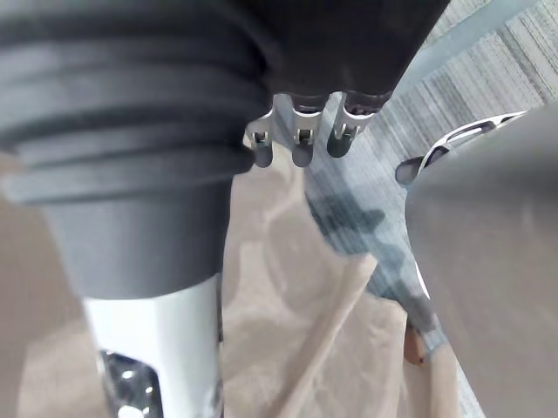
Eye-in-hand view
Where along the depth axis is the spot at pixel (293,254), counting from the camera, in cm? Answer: roughly 35.1 centimeters
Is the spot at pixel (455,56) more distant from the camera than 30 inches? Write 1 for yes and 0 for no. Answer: 0
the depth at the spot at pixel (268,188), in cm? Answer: roughly 38.0 centimeters
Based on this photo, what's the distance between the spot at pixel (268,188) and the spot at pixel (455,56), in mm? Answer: roughly 451 millimeters
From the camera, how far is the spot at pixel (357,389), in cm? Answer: roughly 28.2 centimeters
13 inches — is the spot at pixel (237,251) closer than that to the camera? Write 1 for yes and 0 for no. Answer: 1
